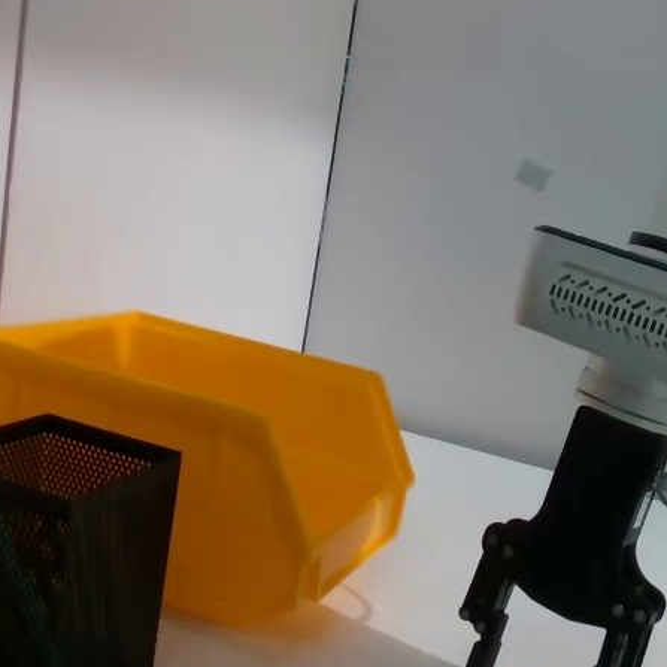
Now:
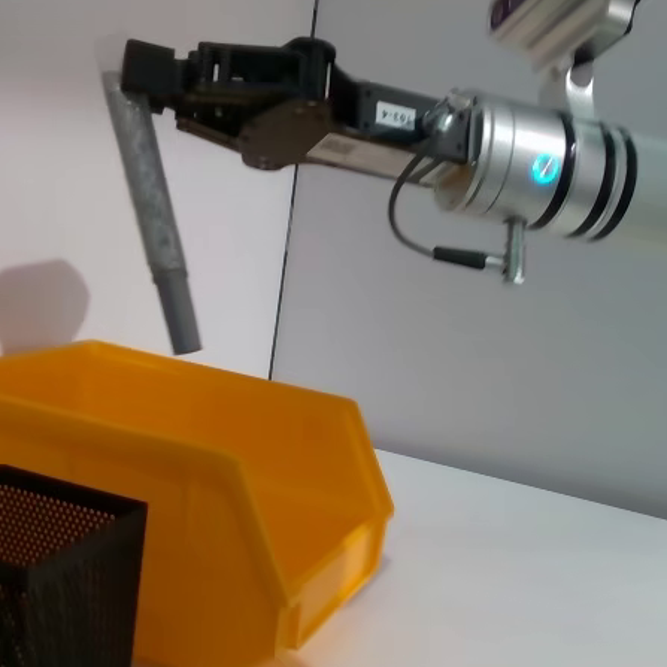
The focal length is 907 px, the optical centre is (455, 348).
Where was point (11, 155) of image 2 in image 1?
[63, 129]
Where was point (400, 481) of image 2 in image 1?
[424, 460]
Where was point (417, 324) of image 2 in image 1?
[445, 309]
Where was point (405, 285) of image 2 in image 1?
[434, 271]
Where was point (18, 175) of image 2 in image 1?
[70, 148]
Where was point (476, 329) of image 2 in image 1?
[503, 315]
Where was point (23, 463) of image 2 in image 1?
[67, 416]
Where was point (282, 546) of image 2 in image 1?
[307, 510]
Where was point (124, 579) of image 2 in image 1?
[158, 522]
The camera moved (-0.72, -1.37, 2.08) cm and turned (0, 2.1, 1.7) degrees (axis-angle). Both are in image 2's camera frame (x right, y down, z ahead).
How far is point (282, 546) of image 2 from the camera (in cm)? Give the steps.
Same point in image 1: (307, 510)
Lens distortion: small
With the camera's turn undone = (307, 510) rotated by (0, -2.1, -1.7) degrees = (278, 516)
Disparity in y = 516 − 546 = -30 px
Pixels from centre = 516 − 348 = 168 px
Depth = (focal length × move down − pixels from centre × move ahead) / disparity = (907 × (-1.37) − 168 × 2.08) / (-30) = (-1242.59 − 349.44) / (-30) = -1592.03 / (-30) = 53.1 cm
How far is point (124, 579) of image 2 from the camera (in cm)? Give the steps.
Same point in image 1: (158, 522)
Lens distortion: small
With the camera's turn undone = (158, 522) rotated by (0, -2.1, -1.7) degrees = (126, 534)
Disparity in y = 534 − 579 = -45 px
Pixels from centre = 534 − 348 = 186 px
Depth = (focal length × move down − pixels from centre × move ahead) / disparity = (907 × (-1.37) − 186 × 2.08) / (-45) = (-1242.59 − 386.88) / (-45) = -1629.47 / (-45) = 36.2 cm
